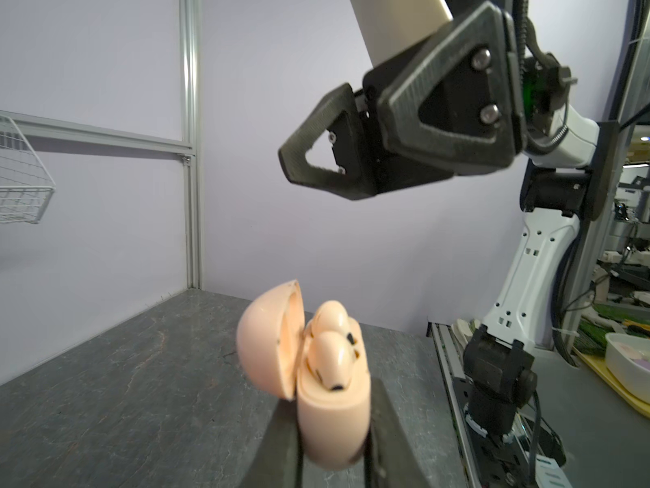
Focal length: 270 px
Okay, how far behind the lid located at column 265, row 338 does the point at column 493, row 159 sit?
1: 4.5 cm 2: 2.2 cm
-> 1
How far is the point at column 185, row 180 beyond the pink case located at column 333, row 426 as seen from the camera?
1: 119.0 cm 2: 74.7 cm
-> 2
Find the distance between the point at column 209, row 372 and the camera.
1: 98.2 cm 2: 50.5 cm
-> 2
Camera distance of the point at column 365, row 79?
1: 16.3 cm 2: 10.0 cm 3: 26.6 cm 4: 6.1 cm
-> 1
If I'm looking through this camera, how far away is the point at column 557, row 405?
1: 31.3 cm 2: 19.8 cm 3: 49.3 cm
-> 3
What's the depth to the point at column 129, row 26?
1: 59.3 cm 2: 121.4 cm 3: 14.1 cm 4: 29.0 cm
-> 1
